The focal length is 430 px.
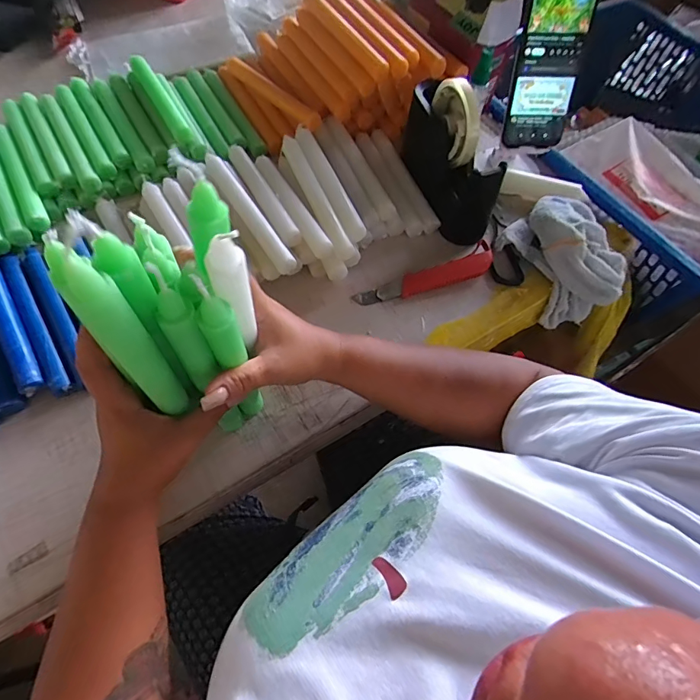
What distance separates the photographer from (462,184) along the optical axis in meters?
0.530

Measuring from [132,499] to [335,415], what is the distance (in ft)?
0.642

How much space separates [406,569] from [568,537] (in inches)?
3.39

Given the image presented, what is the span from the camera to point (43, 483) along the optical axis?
1.269ft

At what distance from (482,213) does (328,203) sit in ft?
0.629

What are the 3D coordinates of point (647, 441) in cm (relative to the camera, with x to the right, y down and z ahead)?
(16.0, 4.9, 23.2)

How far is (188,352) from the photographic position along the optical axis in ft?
0.934

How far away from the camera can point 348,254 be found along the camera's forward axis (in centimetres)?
47.4

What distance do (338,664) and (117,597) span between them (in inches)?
6.75

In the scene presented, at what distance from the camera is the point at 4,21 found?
0.692m

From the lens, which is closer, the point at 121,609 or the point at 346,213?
the point at 121,609

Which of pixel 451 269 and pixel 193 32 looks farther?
pixel 193 32

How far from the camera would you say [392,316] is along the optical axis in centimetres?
49.0

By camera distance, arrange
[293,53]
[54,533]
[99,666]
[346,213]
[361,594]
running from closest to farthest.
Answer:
[361,594]
[99,666]
[54,533]
[346,213]
[293,53]

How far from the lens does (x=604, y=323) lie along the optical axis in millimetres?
597

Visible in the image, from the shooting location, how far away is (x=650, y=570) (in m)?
0.182

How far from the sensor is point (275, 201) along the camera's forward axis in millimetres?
506

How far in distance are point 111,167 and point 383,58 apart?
1.197ft

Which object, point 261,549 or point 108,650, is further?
point 261,549

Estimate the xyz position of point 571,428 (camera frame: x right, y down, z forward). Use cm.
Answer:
(14.3, 5.1, 27.9)

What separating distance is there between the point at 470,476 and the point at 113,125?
2.048 ft

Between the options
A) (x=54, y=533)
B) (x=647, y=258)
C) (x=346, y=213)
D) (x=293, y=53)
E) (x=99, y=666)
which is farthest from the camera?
(x=293, y=53)

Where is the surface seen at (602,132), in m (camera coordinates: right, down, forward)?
(0.418, -0.360, 0.712)
